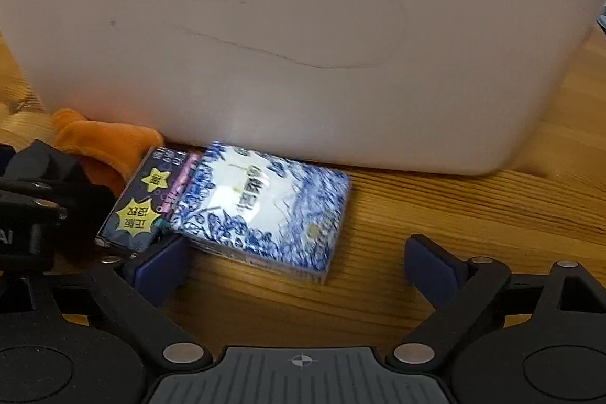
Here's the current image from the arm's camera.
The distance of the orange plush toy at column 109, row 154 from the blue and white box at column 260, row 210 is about 7.4 centimetres.
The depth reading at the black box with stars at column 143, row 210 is 14.6 centimetres.
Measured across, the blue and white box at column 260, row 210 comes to 6.3 centimetres.
